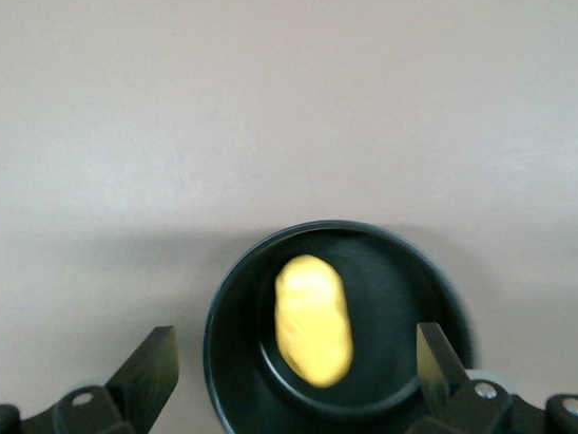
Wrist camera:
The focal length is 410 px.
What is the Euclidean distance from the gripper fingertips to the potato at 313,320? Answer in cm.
12.8 cm.
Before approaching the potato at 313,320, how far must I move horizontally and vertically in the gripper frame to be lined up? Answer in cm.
0.5 cm right, 5.1 cm down.
